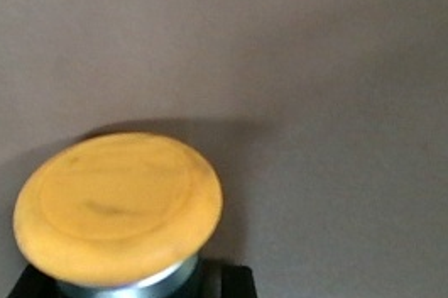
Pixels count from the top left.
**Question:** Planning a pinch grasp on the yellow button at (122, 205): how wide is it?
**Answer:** Looks like 4.1 centimetres.

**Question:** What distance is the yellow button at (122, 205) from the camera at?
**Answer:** Roughly 12.7 centimetres.

